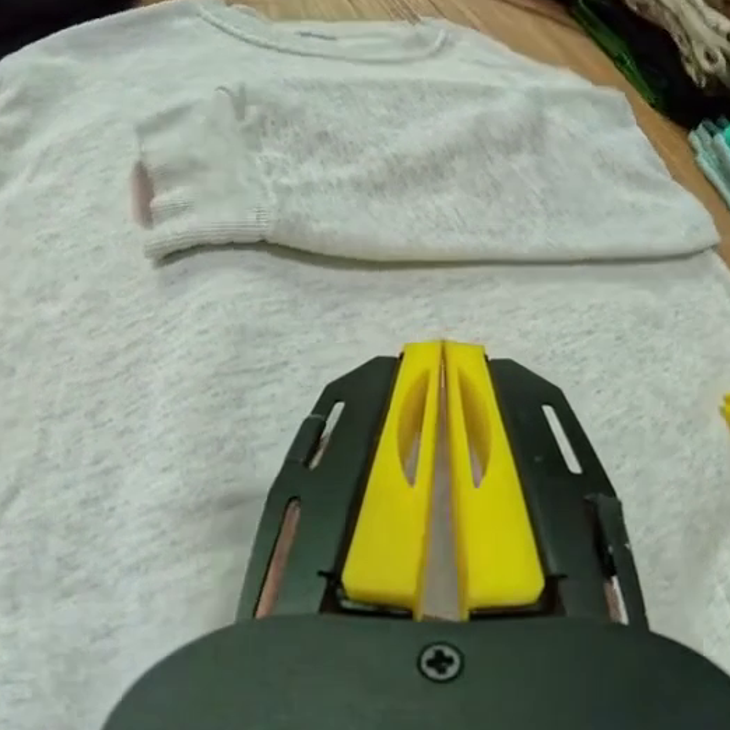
distance from camera to pixel (362, 104) = 29.7 cm.
pixel (292, 32) z-depth = 33.6 cm.
sensor-to-pixel (588, 197) distance = 31.5 cm.
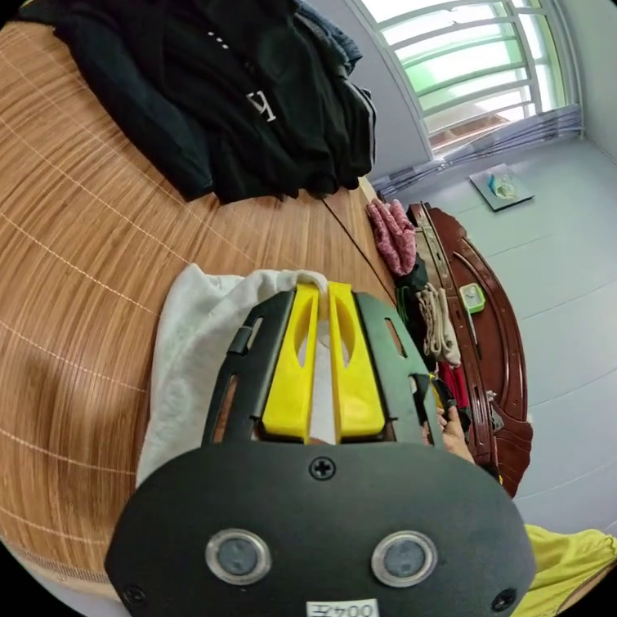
distance from camera to pixel (412, 266) = 121.6 cm.
pixel (461, 327) z-depth = 141.1 cm.
sensor-to-pixel (122, 350) distance = 18.1 cm.
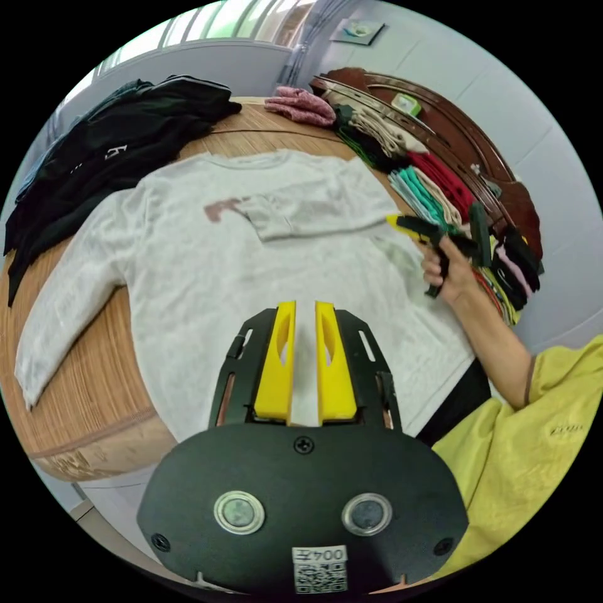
distance from camera to pixel (284, 169) = 47.8 cm.
pixel (308, 178) z-depth = 48.7 cm.
sensor-to-pixel (271, 184) distance = 42.8 cm.
